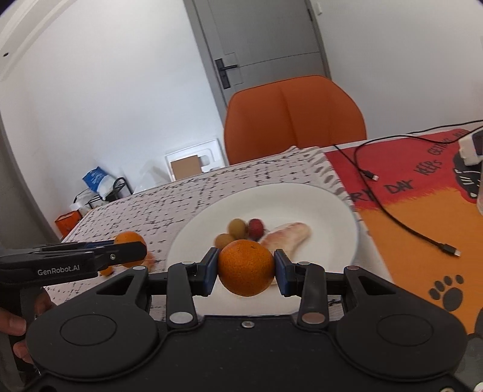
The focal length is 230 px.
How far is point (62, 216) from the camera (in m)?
1.956
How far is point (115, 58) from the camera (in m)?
1.315
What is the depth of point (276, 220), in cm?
28.4
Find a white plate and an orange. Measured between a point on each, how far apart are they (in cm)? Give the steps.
White plate: pixel (331, 247), depth ≈ 20.9 cm
Orange: pixel (245, 264), depth ≈ 11.2 cm
Offset across the image ≈ 8.5 cm
Depth offset = 20.9 − 11.2 = 9.7 cm
Straight-line distance = √(offset across the image² + depth offset²) = √(8.5² + 9.7²) = 12.9 cm
